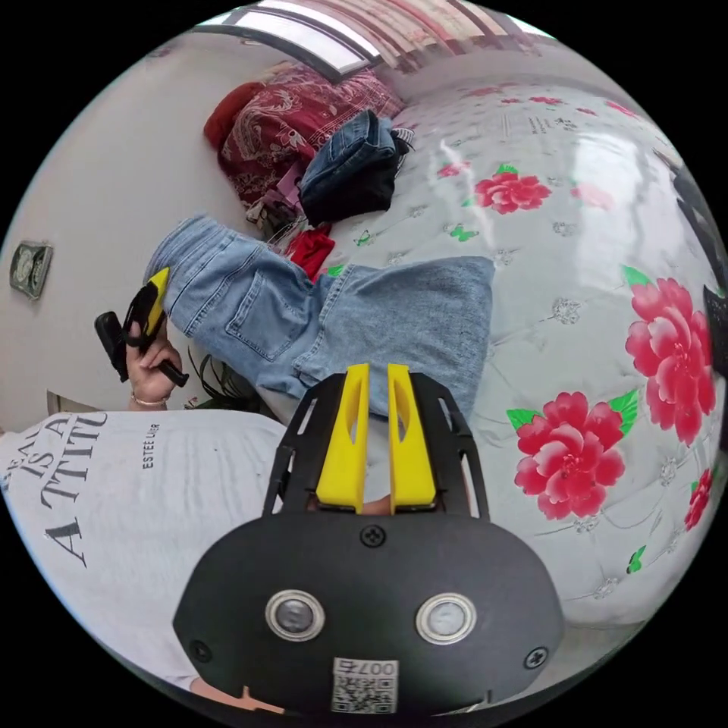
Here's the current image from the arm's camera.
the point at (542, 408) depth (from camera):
20 centimetres.
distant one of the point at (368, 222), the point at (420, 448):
The point at (368, 222).
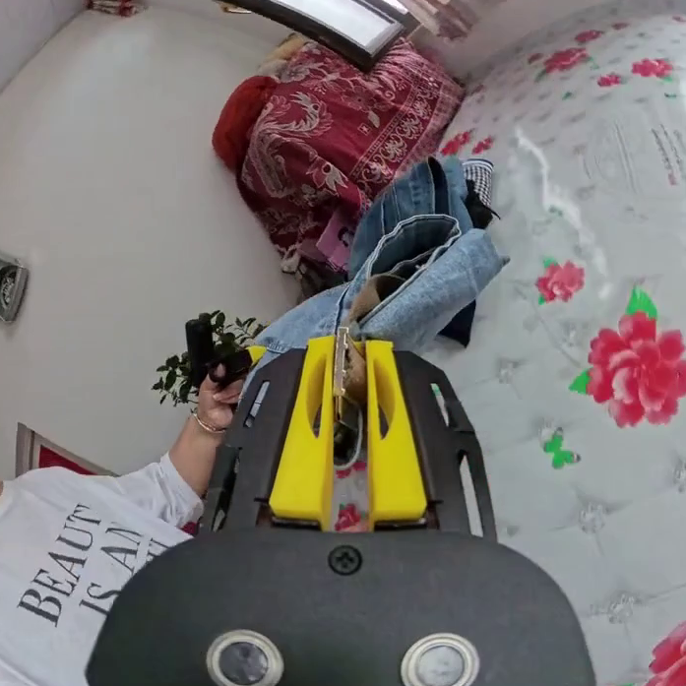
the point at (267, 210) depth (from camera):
136 centimetres.
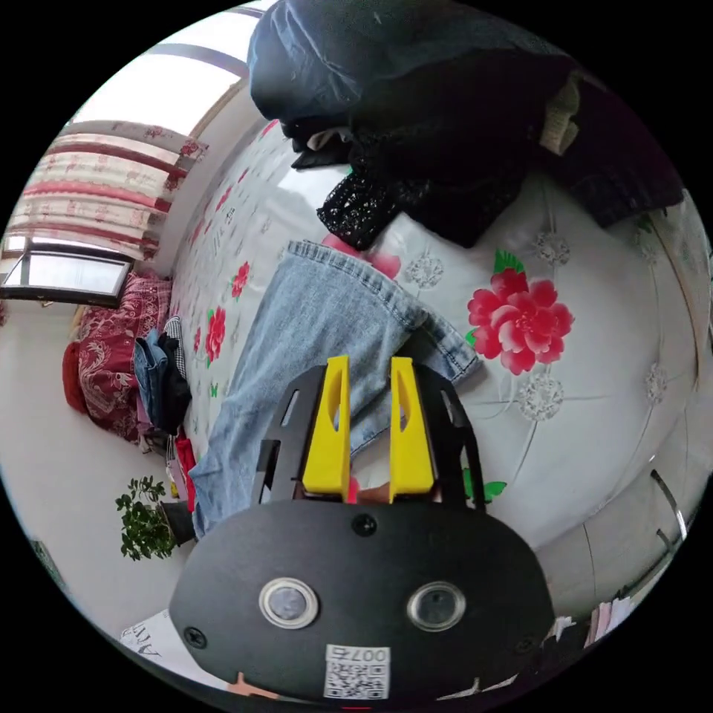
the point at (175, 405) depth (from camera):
62 centimetres.
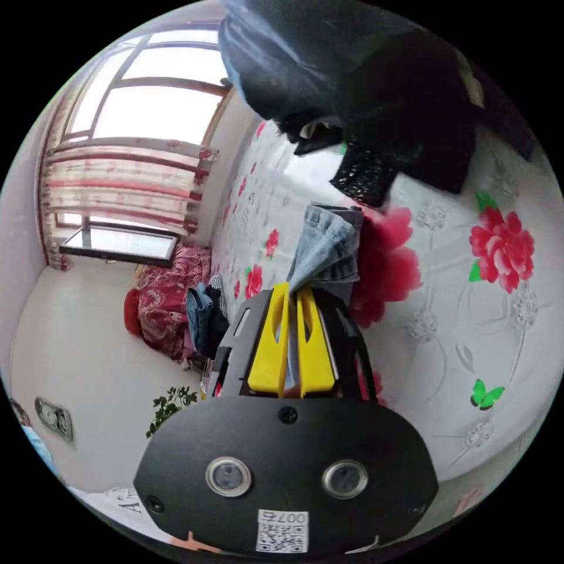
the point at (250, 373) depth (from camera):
7 centimetres.
